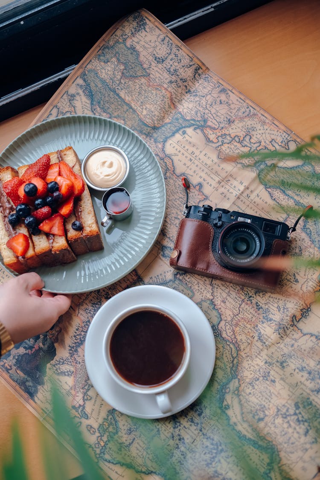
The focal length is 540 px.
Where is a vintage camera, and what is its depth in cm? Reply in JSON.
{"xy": [230, 246], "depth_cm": 61.2}
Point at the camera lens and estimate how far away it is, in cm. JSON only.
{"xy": [240, 245], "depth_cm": 61.4}
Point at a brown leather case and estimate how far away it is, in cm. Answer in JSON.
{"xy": [207, 264], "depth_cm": 62.3}
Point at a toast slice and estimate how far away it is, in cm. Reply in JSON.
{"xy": [81, 212], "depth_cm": 64.5}
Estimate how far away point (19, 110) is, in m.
0.71
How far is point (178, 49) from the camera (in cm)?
69.1
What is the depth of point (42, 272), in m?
0.65
